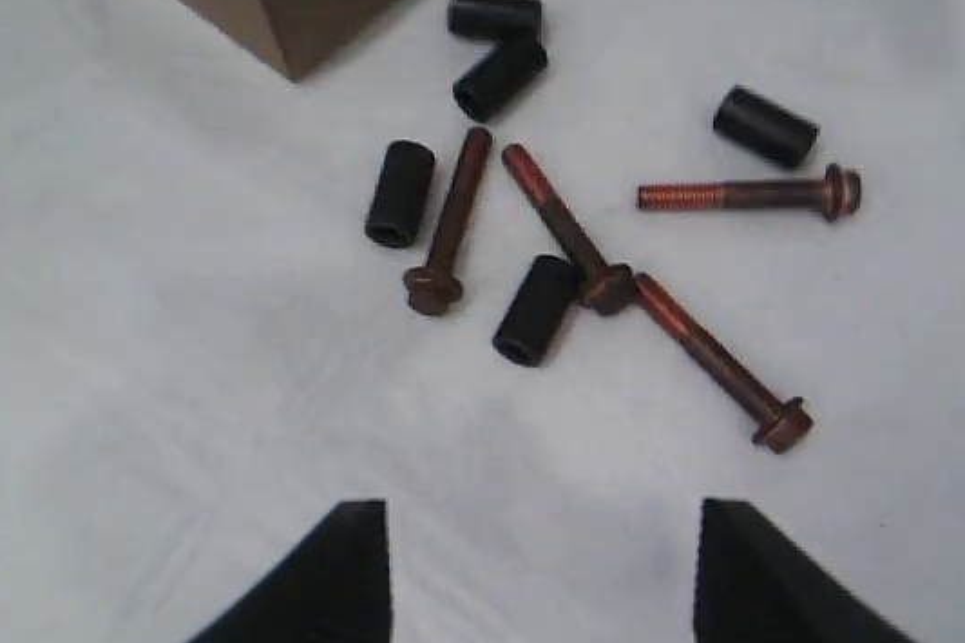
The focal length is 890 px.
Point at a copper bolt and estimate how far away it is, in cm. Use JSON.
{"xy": [835, 196], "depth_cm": 28.2}
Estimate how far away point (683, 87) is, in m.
0.307
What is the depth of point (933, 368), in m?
0.270
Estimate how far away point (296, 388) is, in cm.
26.8
